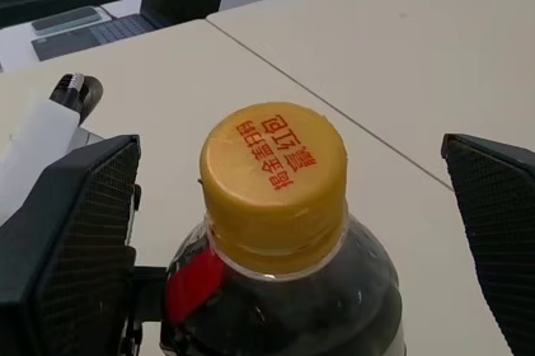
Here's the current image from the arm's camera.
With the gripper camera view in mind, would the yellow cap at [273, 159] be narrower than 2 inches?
yes
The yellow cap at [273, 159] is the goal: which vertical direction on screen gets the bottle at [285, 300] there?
up
